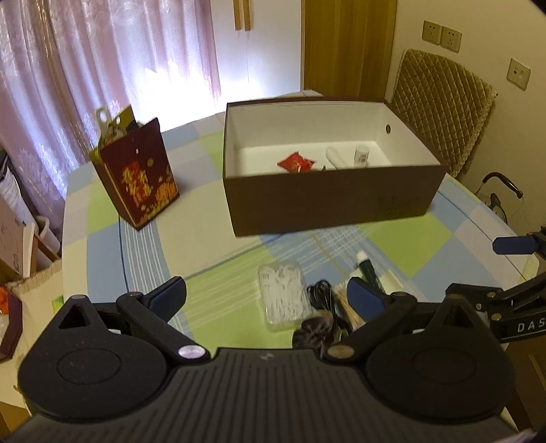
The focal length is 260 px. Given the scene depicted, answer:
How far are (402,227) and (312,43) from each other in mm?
642

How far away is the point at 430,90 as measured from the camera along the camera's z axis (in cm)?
73.9

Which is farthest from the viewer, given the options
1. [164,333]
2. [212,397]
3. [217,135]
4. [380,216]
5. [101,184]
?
[217,135]

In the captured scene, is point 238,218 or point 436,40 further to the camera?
point 436,40

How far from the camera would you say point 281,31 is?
27.87 inches

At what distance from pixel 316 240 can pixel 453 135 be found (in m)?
0.79

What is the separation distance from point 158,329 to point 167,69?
1512mm

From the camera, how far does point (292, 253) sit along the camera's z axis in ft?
1.21

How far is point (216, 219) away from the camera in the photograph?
41.6 centimetres

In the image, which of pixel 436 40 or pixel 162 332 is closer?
pixel 162 332

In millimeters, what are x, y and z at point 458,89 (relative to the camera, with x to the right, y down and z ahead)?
(689, -463, 631)

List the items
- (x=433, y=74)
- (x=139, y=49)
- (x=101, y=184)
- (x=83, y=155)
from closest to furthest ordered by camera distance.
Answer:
(x=101, y=184) → (x=433, y=74) → (x=139, y=49) → (x=83, y=155)

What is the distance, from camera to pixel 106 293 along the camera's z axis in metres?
0.32

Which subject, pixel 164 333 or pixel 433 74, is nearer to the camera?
pixel 164 333

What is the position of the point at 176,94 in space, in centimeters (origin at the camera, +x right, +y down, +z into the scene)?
(-53.7, -73.2, 131.9)

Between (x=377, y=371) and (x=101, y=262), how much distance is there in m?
0.43

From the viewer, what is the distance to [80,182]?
502 millimetres

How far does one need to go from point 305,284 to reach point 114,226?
34.9 cm

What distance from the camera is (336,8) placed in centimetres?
59.8

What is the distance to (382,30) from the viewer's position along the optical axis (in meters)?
0.74

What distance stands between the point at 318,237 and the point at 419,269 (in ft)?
0.56

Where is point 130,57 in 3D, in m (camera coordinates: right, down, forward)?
(-0.735, -0.866, 1.022)

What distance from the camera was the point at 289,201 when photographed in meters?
0.34
